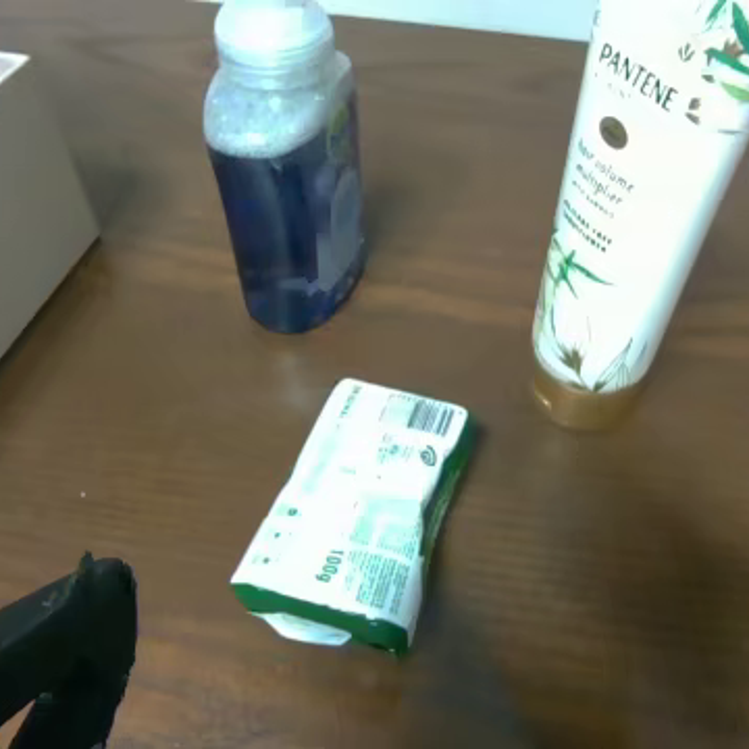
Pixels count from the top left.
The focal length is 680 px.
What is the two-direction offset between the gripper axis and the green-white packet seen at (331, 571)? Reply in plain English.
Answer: Aligning the claw with the green-white packet seen at (331, 571) in gripper coordinates takes 38 mm left and 64 mm down.
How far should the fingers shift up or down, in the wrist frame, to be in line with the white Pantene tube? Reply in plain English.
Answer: In the tool frame, the up-or-down offset from the tool line to the white Pantene tube is 73 mm up.
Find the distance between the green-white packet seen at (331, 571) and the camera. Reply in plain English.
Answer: The distance between the camera and the green-white packet comes out to 197 mm.
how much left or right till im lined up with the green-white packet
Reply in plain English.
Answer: The side-to-side move that centers the gripper on the green-white packet is 38 mm left.
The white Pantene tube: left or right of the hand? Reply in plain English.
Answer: Relative to the end effector, the white Pantene tube falls on the right.
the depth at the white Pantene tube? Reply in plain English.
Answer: As far as I can tell, the white Pantene tube is 165 mm from the camera.
